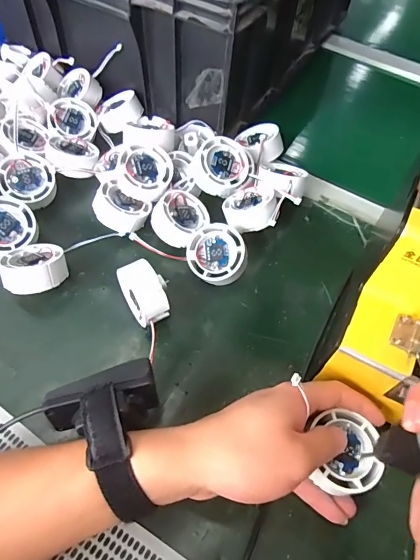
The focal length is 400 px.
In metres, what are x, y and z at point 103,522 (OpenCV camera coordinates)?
(-0.063, 0.144, 0.239)

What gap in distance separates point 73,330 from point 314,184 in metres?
0.315

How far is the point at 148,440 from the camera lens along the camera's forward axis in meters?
0.239

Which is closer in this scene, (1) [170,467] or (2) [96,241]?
(1) [170,467]

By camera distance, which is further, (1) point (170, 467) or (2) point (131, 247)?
(2) point (131, 247)

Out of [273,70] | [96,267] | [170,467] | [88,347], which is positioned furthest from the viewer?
[273,70]

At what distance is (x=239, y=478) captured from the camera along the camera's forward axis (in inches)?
8.92

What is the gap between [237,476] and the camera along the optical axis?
0.227 m

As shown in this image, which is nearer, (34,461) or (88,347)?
(34,461)

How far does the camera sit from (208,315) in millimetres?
367

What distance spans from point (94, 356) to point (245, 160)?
9.63 inches

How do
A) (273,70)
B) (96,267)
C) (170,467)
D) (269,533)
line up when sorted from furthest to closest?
(273,70), (96,267), (269,533), (170,467)

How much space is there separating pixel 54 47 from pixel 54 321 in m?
0.376

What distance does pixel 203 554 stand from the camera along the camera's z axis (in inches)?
10.59

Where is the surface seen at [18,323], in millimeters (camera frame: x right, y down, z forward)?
(-168, 39, 354)

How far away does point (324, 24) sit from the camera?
0.635 m

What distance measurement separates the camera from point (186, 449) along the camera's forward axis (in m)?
0.235

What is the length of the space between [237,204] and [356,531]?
0.297 m

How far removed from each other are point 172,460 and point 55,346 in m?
0.168

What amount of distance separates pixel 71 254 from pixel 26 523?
0.238 metres

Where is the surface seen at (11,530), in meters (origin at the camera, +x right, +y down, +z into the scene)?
(-0.106, 0.134, 0.216)

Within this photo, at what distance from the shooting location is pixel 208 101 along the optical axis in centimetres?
44.5

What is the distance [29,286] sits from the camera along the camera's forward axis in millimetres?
343
